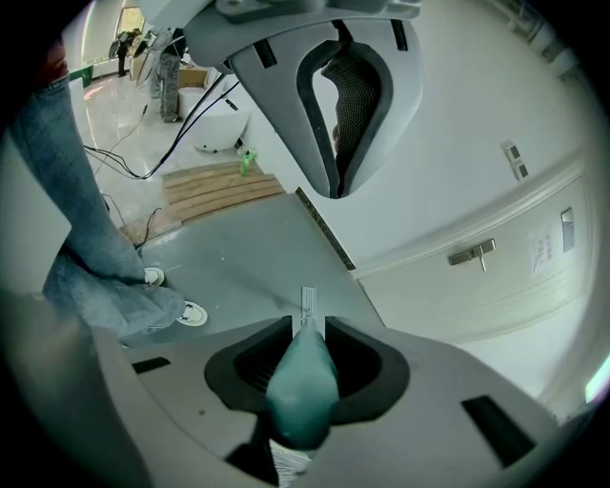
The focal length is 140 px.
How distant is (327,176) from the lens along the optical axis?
0.277 ft

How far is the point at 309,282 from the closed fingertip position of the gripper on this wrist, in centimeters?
109.4

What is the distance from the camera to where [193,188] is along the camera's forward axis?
1.049 meters

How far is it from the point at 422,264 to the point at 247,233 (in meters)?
1.431

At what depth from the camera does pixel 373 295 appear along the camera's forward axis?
4.780ft

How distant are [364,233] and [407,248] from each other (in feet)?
1.258

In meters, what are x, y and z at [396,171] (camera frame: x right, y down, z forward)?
(0.639, -0.527, 0.869)

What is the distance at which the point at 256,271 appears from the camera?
0.968 metres

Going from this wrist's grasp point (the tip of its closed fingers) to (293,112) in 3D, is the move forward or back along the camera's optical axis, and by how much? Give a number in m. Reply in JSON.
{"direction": "back", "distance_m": 0.051}

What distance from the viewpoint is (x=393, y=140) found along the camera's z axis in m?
0.068

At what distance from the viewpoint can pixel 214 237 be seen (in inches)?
35.11

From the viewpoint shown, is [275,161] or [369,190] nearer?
[369,190]

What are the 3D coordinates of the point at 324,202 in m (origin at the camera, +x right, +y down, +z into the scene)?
(0.173, -0.406, 1.350)

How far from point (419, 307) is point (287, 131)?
1.685 meters

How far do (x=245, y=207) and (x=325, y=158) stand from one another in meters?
1.182

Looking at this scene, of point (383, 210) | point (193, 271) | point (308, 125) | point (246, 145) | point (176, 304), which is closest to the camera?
point (308, 125)

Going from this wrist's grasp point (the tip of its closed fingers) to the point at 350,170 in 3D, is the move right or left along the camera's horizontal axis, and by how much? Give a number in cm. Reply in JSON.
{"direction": "right", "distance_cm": 3.5}

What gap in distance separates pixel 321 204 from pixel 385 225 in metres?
0.623

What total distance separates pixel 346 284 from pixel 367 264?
0.290m

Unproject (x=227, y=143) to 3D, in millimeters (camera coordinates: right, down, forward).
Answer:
(-1042, -1334, 1527)

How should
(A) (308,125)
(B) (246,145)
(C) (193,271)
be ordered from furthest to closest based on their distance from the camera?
(B) (246,145), (C) (193,271), (A) (308,125)

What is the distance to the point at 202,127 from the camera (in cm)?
114.9

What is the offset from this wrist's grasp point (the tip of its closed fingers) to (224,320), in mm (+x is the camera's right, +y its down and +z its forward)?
(-485, 404, 632)

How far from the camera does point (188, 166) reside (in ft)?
3.863

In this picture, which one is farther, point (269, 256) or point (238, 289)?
point (269, 256)

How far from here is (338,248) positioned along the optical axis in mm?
1466
